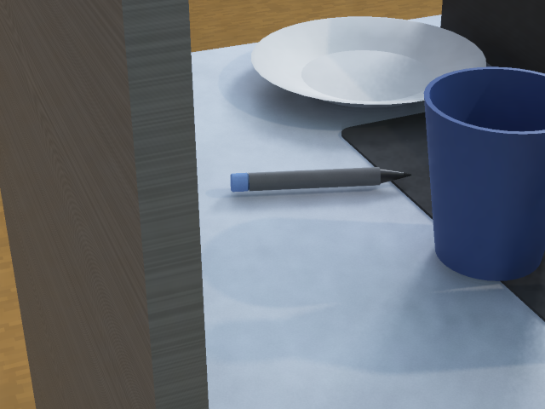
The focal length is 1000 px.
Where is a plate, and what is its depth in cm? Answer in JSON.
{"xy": [363, 60], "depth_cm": 83.5}
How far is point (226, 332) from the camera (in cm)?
52.4
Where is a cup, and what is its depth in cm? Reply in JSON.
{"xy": [487, 170], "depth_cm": 51.7}
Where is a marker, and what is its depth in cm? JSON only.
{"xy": [312, 179], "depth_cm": 64.6}
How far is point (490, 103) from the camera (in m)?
0.581
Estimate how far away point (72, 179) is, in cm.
44.8
